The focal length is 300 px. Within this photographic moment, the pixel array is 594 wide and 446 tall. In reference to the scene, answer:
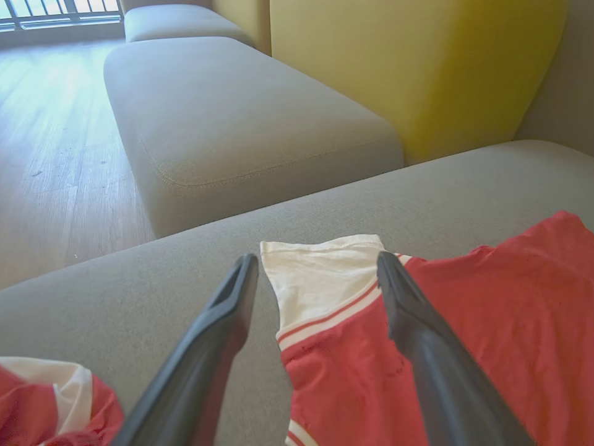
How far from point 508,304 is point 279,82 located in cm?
79.2

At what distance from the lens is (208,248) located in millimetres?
344

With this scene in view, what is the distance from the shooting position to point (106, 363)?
0.24 m

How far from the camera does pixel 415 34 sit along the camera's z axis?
0.66 meters

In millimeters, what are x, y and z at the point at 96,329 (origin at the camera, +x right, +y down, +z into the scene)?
(-173, 92, 263)

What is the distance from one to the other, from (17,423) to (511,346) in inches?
14.48

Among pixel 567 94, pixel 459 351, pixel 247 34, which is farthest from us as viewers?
pixel 247 34

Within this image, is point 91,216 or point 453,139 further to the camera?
point 91,216

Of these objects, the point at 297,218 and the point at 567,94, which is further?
the point at 567,94

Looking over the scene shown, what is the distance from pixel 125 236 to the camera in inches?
35.36

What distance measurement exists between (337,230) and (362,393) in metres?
0.18

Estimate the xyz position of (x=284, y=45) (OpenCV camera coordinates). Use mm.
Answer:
(-52, -751, 1308)

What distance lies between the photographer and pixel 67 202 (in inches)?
39.98

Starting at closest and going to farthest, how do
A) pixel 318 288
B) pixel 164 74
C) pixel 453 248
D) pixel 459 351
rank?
pixel 459 351 → pixel 318 288 → pixel 453 248 → pixel 164 74

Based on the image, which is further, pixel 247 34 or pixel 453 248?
pixel 247 34

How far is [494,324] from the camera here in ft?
0.83

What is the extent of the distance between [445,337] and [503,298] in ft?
0.87

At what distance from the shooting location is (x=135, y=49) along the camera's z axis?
111.4 cm

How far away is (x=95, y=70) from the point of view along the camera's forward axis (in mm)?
2135

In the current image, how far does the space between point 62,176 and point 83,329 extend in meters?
1.13

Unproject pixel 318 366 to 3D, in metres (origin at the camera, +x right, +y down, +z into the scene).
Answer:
(0.017, 0.111, 0.230)

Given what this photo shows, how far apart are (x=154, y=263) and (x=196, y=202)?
0.21 m

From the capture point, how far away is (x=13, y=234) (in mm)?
900
